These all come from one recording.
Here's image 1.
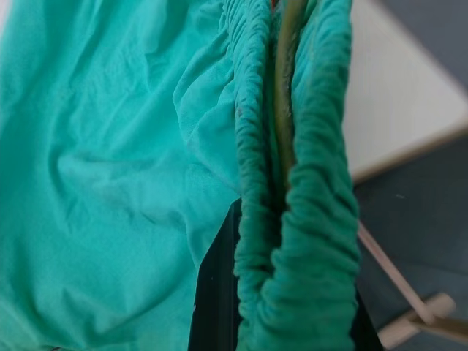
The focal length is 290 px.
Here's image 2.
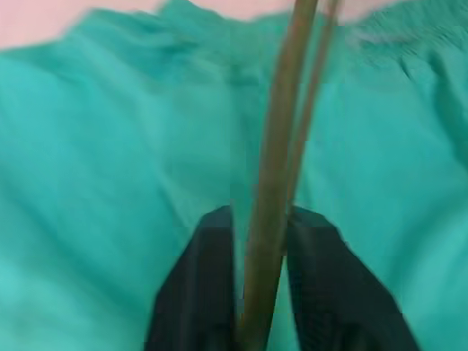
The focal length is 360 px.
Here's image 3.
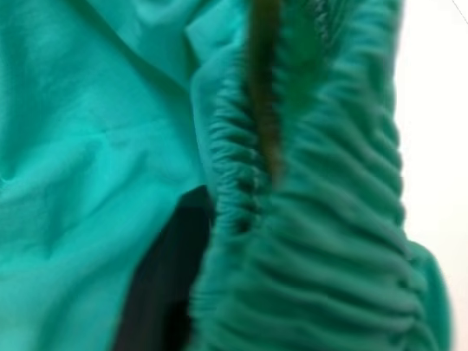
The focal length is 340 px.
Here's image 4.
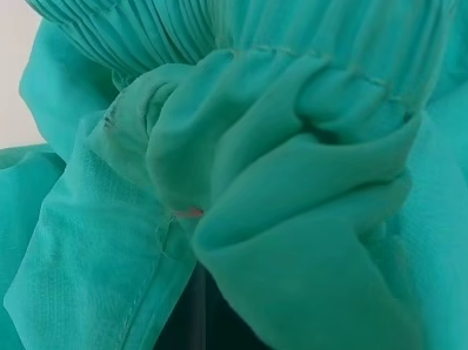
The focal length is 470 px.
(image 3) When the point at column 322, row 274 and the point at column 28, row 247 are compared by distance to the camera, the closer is the point at column 322, row 274.
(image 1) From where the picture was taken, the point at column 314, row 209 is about 62 millimetres away.
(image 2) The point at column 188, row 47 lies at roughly 229 millimetres from the camera.
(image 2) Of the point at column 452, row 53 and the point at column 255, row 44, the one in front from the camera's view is the point at column 452, row 53.
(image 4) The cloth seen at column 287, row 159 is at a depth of 59 millimetres.
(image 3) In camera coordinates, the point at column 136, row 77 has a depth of 100 millimetres.
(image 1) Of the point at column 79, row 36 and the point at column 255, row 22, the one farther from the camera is the point at column 79, row 36.
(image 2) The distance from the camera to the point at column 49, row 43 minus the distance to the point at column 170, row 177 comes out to 74 millimetres.
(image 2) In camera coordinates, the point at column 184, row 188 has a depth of 172 millimetres.
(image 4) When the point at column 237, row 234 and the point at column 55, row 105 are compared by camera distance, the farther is the point at column 55, row 105.
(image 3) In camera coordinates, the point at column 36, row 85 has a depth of 93 millimetres.
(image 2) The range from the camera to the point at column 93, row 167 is 195 millimetres.
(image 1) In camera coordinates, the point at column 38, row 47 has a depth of 194 millimetres.
